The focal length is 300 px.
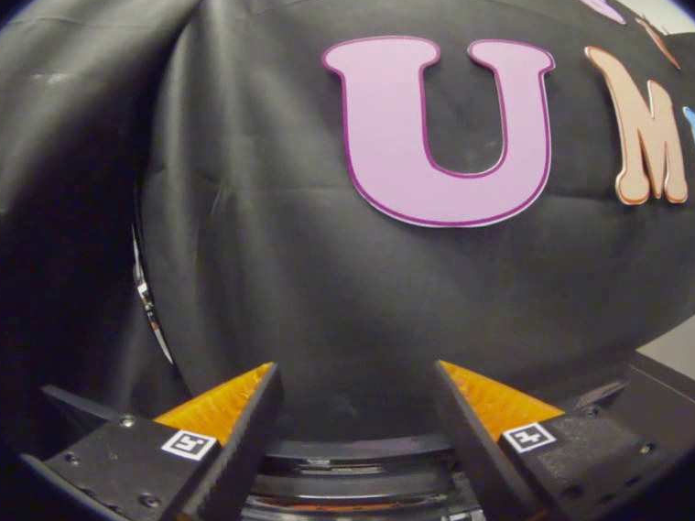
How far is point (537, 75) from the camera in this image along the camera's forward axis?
25.9 centimetres

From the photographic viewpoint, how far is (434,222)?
0.351 m

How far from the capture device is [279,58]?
320mm

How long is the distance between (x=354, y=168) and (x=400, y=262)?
5.67 inches

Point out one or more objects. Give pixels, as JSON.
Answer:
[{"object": "dark ledge", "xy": [646, 401]}, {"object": "washing machine", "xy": [352, 479]}]

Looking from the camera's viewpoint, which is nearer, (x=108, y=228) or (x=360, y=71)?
(x=108, y=228)

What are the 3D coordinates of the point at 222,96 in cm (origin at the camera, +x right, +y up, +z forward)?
(-17.2, 24.9, 31.9)

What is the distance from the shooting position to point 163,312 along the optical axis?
0.931 ft

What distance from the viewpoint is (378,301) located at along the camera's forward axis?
1.259ft

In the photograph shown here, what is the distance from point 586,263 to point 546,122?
0.775ft

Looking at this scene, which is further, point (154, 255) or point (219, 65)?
point (219, 65)

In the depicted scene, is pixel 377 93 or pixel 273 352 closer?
pixel 377 93

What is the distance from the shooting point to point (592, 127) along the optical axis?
27.3 cm

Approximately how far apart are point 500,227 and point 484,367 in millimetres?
240

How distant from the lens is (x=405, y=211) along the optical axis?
353 mm

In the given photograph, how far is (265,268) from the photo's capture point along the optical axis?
0.376m

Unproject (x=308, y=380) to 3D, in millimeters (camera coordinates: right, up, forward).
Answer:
(-61, -208, 418)

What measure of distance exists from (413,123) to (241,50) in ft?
0.952
